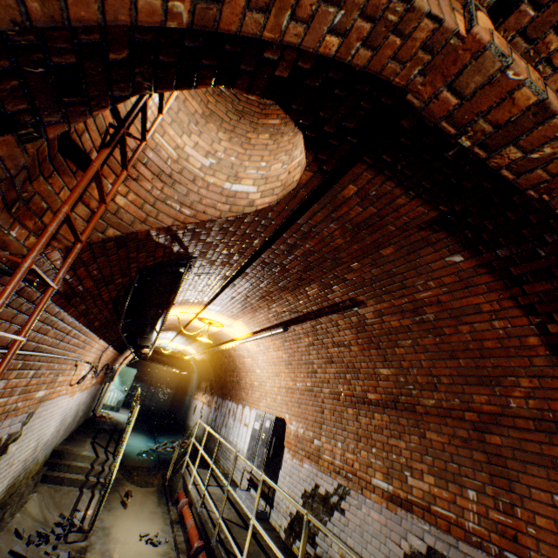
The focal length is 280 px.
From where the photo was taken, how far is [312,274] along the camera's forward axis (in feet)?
11.9

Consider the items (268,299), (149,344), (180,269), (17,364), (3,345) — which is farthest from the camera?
(149,344)

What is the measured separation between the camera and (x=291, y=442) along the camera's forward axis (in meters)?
6.05

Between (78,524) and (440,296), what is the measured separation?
25.2 feet

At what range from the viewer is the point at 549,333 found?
7.52 feet

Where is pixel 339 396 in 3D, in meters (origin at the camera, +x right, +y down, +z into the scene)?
(1.07, 2.07, 4.93)

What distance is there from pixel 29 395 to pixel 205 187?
332 centimetres

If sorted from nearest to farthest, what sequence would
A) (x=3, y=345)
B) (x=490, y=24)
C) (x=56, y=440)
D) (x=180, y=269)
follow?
(x=490, y=24) → (x=3, y=345) → (x=180, y=269) → (x=56, y=440)

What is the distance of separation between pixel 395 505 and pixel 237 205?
13.5ft

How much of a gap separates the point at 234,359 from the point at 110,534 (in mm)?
5195

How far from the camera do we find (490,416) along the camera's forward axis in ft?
9.19

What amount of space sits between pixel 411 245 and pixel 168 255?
8.73ft

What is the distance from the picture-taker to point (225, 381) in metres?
11.6

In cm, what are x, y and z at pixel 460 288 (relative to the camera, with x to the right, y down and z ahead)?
(175, 9, 268)

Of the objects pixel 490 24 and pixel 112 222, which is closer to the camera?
pixel 490 24

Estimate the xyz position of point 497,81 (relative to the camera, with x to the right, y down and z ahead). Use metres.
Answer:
(0.96, -0.87, 1.22)

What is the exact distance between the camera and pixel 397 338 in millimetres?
3611

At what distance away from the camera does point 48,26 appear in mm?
669

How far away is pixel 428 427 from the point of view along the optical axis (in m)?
3.39

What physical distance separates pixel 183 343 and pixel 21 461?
8946mm

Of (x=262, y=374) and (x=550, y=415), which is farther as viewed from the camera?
(x=262, y=374)

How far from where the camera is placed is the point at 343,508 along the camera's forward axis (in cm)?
417

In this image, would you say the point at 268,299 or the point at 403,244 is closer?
the point at 403,244
